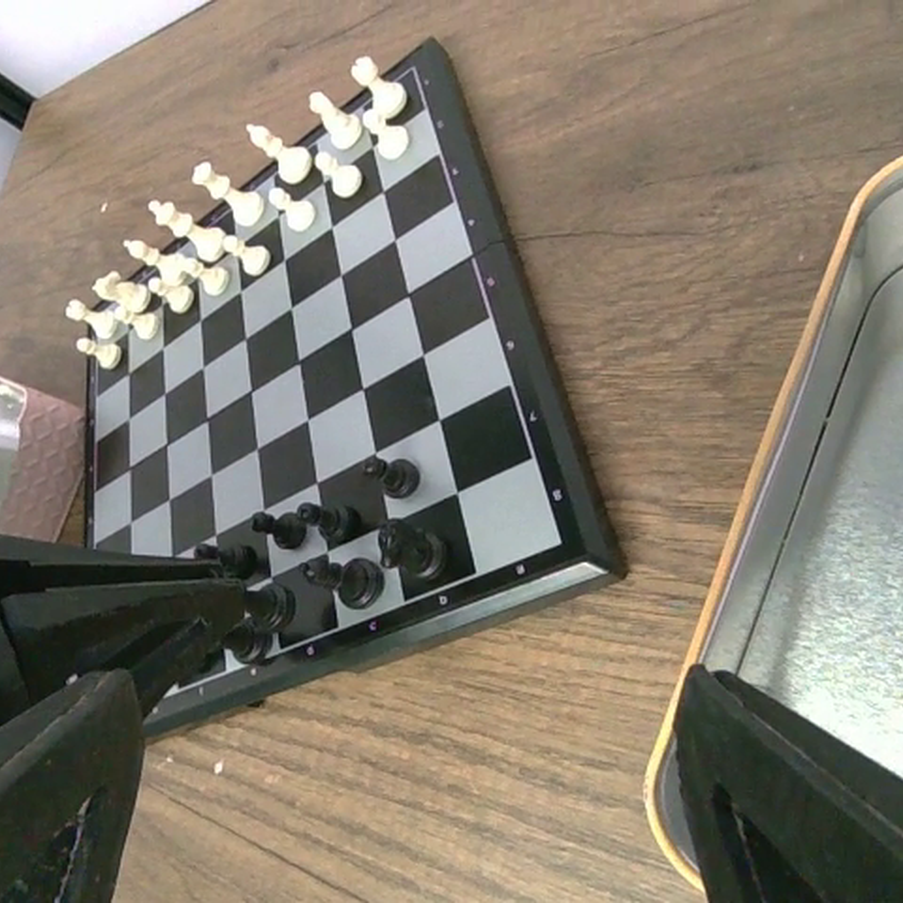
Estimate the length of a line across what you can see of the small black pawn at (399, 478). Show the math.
Real size ≈ 2.1 cm
Edge pixels: (366, 476), (419, 480)
Size in pixels = √((419 - 366)² + (480 - 476)²) = 53 px
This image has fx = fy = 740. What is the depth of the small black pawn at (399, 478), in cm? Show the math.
Distance from the camera = focal length · real size / size in pixels = 740 · 2.1 / 53 = 29.3 cm
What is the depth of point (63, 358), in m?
0.521
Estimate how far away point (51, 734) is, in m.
0.073
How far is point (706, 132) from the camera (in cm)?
27.5
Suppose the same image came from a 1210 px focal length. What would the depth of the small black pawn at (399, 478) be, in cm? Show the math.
Distance from the camera = focal length · real size / size in pixels = 1210 · 2.1 / 53 = 47.9 cm
